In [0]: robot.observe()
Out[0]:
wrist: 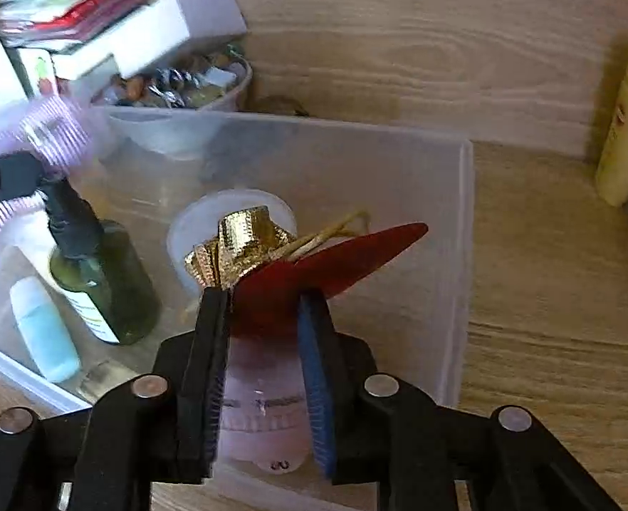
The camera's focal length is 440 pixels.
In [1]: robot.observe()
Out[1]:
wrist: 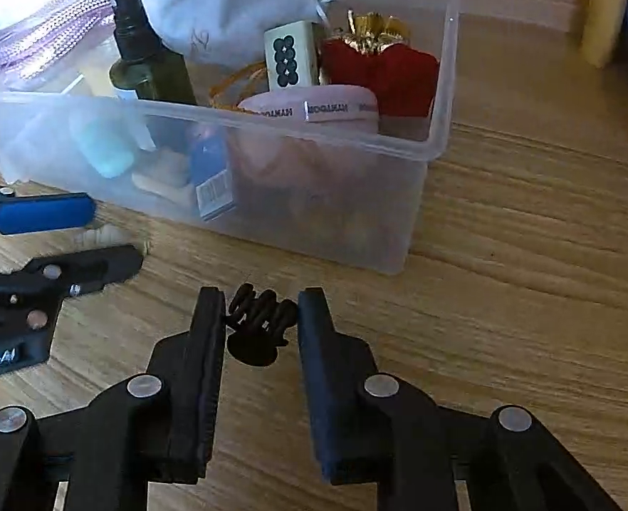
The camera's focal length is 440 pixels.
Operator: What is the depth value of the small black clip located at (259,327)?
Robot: About 12.2 centimetres
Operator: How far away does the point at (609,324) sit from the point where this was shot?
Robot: About 15.6 centimetres
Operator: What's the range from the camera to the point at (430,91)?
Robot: About 19.9 centimetres
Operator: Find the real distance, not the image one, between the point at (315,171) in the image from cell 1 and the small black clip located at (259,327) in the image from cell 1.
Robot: About 5.4 centimetres
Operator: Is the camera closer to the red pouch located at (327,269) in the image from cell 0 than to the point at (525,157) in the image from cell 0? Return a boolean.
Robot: True
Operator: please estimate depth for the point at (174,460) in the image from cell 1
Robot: About 6.7 centimetres
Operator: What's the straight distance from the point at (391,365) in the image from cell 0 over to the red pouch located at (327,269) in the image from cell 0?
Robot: About 9.2 centimetres
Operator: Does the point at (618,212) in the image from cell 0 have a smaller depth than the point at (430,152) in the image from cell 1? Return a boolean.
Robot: False
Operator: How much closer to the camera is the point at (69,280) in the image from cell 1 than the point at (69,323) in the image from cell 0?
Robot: 6.5 centimetres
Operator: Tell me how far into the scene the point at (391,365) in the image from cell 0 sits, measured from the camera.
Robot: About 19.6 centimetres
